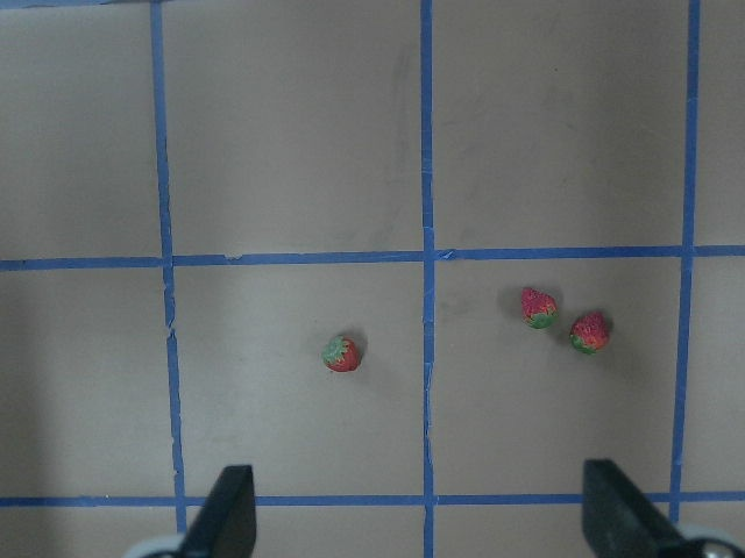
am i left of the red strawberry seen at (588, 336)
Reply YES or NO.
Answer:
YES
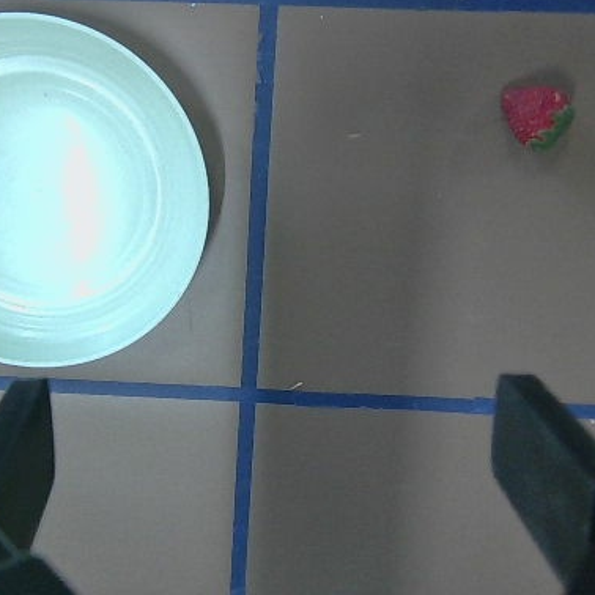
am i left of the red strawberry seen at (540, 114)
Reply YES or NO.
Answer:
YES
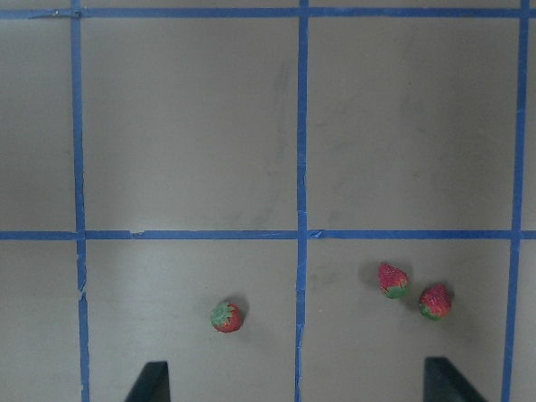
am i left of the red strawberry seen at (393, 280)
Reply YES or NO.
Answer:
YES
